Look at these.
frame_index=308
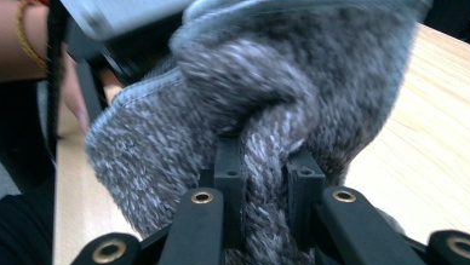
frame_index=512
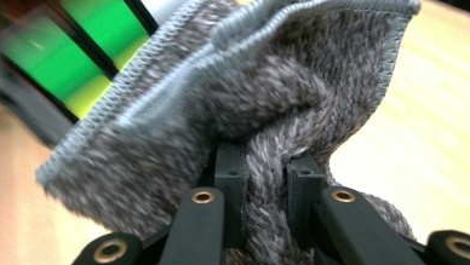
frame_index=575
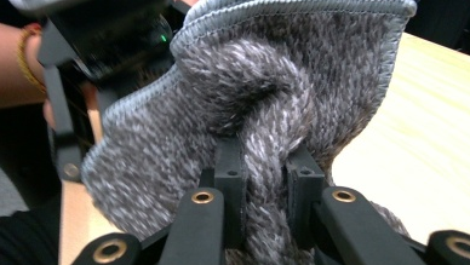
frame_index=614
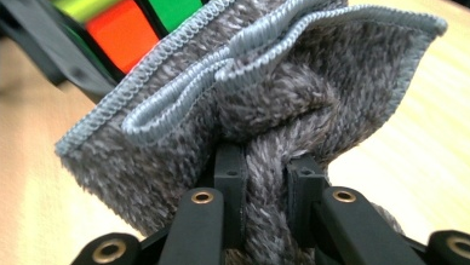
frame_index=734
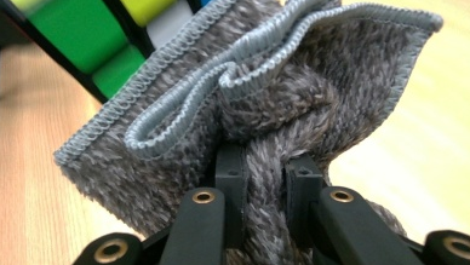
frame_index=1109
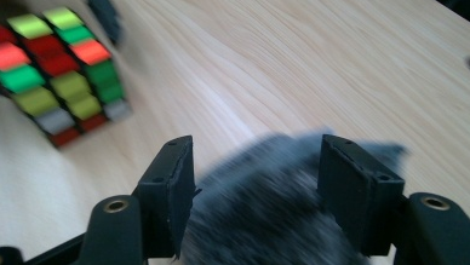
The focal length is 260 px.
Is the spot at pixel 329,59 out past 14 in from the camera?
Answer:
no
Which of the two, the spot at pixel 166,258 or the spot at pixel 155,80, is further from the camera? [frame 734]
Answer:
spot at pixel 155,80
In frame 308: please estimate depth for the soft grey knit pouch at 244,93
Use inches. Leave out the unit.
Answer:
3.1
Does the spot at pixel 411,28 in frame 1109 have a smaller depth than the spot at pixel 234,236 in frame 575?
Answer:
no
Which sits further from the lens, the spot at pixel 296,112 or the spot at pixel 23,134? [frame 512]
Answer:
spot at pixel 23,134
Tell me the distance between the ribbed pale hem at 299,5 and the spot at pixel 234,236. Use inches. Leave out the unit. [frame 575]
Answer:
2.7
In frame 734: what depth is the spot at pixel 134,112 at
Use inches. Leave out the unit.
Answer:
3.0
